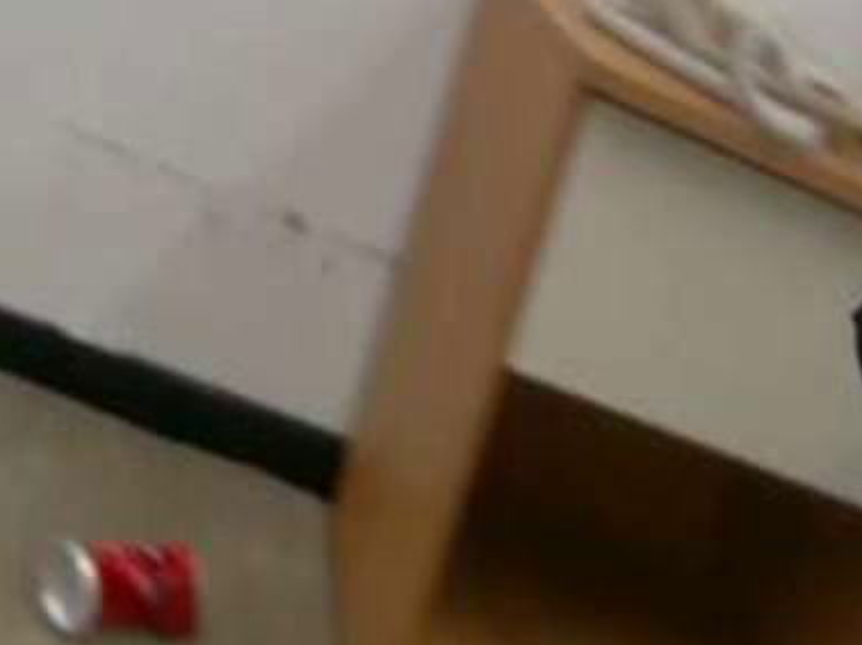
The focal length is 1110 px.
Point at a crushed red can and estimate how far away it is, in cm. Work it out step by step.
Pixel: (96, 586)
Endpoints: (37, 590), (199, 590)
Apparent size = 199 - 37 = 162 px
Actual size ~ 12.5 cm
Distance = focal length * actual size / apparent size = 1110 * 12.5 / 162 = 85.6 cm
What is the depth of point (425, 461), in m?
0.836
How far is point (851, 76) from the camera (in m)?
1.032
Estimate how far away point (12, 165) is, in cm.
102.3
